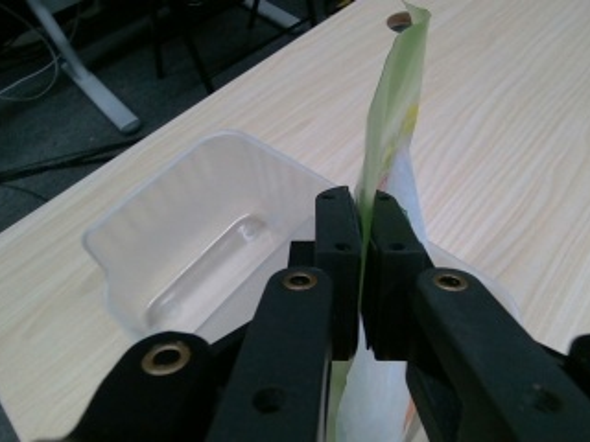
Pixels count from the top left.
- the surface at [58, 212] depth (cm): 39.1
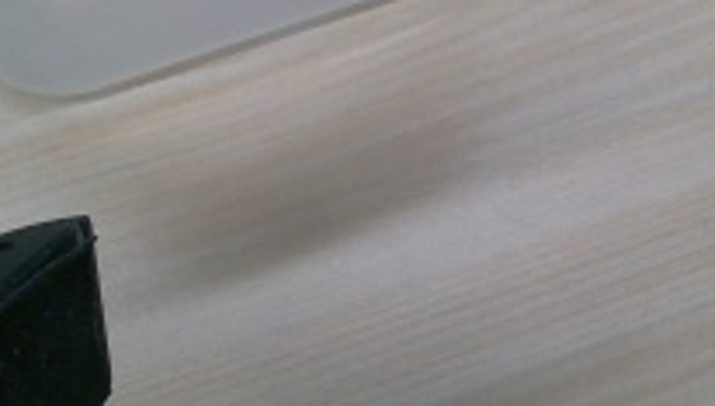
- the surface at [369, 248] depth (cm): 16.5
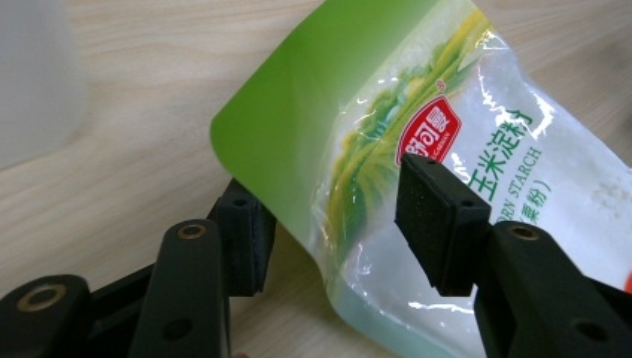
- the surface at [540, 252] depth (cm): 6.6
